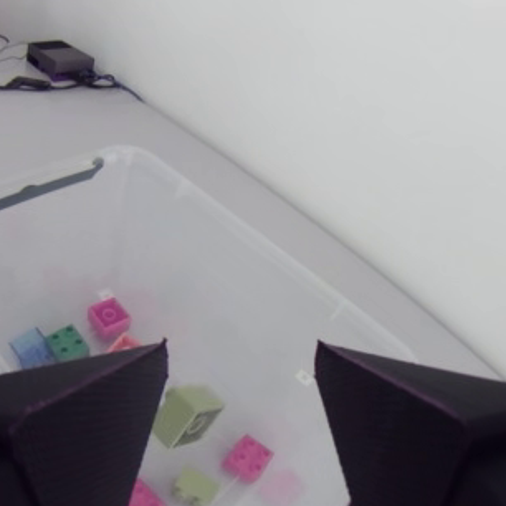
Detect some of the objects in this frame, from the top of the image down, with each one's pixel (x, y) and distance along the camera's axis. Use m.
- pink toy block: [108, 318], 0.348 m
- teal toy block: [66, 343], 0.300 m
- blue toy block: [32, 348], 0.281 m
- pink toy block: [248, 458], 0.282 m

